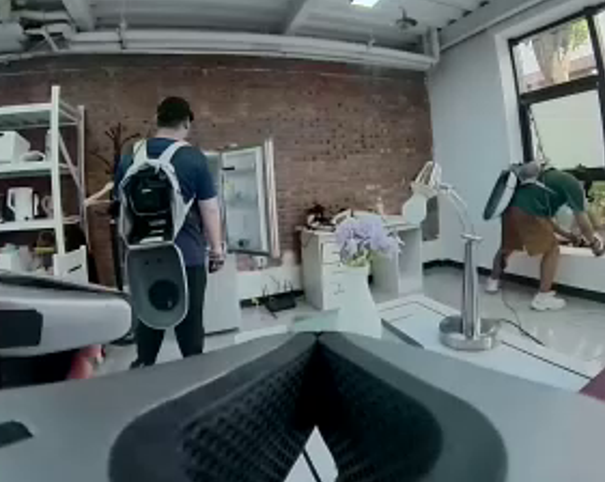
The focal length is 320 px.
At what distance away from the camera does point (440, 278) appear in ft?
11.621

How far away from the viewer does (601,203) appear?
2.280 meters

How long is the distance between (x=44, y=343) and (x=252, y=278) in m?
3.200

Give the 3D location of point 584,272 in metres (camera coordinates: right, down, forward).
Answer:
(2.450, 0.374, 2.320)

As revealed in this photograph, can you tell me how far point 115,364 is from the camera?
2.202m

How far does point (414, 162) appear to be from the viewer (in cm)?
373.9

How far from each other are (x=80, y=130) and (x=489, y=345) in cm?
329.3

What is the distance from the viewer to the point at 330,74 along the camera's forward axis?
10.750 ft

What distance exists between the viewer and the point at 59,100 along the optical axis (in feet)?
6.745

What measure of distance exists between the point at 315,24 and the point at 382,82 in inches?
41.34

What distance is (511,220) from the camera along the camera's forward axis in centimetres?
261.6

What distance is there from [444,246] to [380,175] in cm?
131.4

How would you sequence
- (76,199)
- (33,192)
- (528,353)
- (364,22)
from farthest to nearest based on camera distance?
(364,22), (76,199), (33,192), (528,353)

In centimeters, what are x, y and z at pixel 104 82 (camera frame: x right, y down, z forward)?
(-192.3, -142.9, 262.2)

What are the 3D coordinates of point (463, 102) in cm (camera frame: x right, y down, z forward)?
(185.7, -155.0, 323.2)

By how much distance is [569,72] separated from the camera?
223.8 cm

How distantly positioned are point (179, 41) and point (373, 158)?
2355 millimetres

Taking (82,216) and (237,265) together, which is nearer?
(82,216)

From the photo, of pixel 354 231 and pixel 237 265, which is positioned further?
pixel 237 265

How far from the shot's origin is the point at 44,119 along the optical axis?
2.303 meters

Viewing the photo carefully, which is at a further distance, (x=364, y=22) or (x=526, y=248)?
(x=364, y=22)

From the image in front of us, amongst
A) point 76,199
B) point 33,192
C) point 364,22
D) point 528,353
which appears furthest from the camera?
point 364,22

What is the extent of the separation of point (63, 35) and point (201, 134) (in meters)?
1.542
